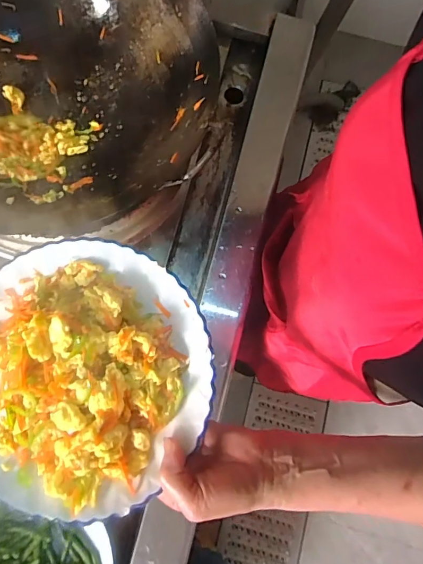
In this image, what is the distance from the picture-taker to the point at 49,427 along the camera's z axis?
344 millimetres

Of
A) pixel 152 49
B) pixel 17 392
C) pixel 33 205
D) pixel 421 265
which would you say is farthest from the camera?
pixel 152 49

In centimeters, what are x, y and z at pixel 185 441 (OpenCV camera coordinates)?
(-2.5, 13.6, 36.3)

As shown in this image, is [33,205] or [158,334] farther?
[33,205]

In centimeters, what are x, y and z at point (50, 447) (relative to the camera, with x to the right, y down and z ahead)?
(-14.0, 14.1, 35.0)

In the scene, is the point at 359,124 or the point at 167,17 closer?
the point at 359,124

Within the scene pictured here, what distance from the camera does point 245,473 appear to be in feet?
1.160

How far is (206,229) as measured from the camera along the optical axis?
25.43 inches

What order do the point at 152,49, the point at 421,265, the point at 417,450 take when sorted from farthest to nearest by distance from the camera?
the point at 152,49 > the point at 417,450 > the point at 421,265

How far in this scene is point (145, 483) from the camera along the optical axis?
0.361 meters

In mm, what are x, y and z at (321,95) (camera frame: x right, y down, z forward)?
(385, -670, 1450)

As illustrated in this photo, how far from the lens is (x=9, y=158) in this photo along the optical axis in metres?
0.506

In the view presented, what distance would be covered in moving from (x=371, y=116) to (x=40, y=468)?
1.252ft

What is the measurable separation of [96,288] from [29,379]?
94 mm

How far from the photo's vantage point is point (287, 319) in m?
0.498

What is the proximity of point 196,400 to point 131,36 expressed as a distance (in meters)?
0.498

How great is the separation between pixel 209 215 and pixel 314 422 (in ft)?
3.045

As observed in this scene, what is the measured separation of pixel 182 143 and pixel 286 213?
196 millimetres

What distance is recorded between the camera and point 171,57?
53.1 cm

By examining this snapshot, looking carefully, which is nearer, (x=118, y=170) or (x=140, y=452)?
(x=140, y=452)

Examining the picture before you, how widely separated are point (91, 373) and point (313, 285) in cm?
20.9

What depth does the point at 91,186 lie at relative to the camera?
515mm

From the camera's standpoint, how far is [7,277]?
0.373m
